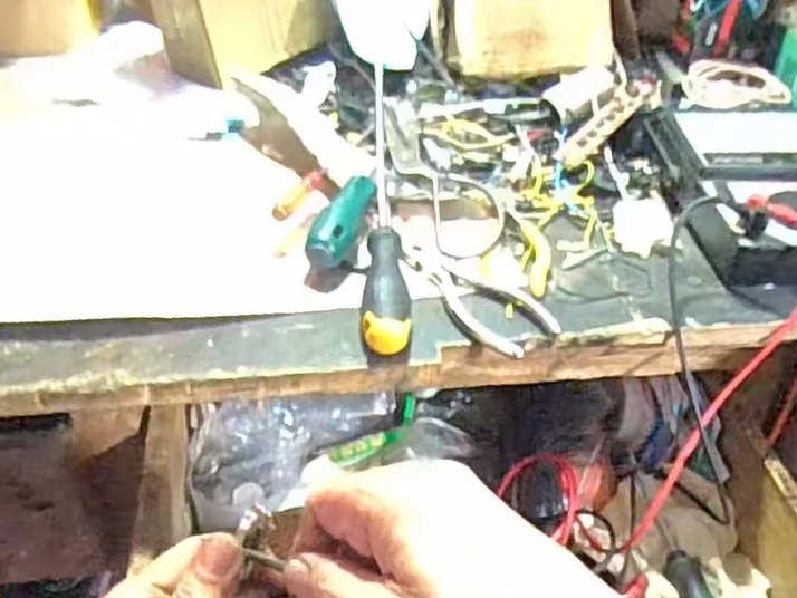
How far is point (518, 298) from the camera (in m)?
0.46
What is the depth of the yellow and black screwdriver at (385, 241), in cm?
54.3
